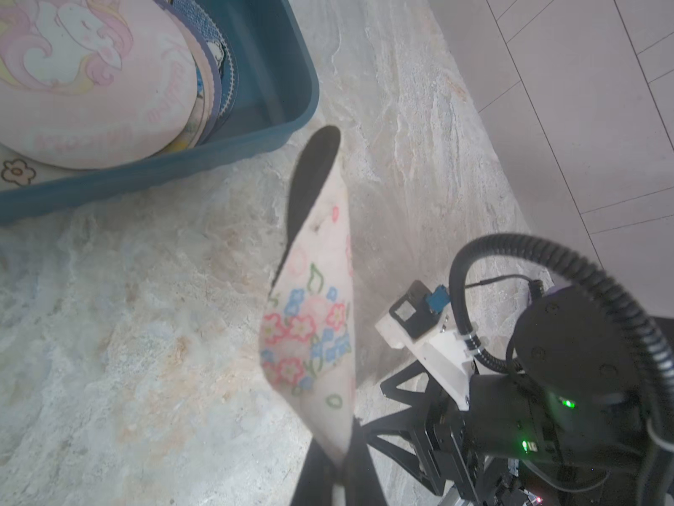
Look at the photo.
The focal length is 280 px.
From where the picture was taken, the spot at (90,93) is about 244 mm away.
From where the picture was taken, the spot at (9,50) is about 229 mm away.
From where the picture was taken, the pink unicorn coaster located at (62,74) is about 238 mm away.
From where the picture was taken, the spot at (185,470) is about 243 mm away.
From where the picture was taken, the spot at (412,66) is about 431 mm away.
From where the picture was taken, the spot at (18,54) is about 230 mm away.
